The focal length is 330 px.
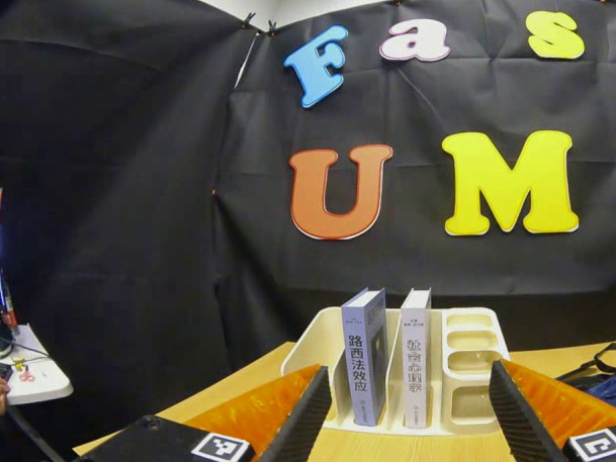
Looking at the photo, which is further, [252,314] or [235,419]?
[252,314]

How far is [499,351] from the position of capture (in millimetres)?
382

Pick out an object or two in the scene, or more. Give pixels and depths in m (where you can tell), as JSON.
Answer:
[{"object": "white bookshelf", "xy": [471, 360], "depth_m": 0.398}, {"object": "small white table", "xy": [41, 376]}, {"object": "grey book", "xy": [364, 355], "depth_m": 0.417}, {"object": "white book", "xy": [416, 356], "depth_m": 0.392}]

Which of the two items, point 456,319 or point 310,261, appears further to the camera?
point 310,261

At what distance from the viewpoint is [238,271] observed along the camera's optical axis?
1.010 meters

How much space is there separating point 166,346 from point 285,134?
32.19 inches

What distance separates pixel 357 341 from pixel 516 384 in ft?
1.109

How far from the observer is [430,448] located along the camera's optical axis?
0.333 m

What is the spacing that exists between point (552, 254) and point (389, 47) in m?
0.862

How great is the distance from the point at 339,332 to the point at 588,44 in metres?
1.137

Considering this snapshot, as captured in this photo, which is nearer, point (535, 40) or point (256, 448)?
point (256, 448)

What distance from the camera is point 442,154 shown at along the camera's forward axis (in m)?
0.749

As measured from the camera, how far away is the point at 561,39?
561 mm

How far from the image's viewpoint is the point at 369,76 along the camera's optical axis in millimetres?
879

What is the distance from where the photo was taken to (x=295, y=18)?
110.7 cm

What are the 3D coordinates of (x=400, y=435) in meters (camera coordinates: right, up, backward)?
(0.110, -0.355, -0.383)

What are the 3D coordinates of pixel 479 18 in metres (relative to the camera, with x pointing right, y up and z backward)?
(0.474, 0.794, -0.705)

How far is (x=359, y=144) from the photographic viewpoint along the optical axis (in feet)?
2.860
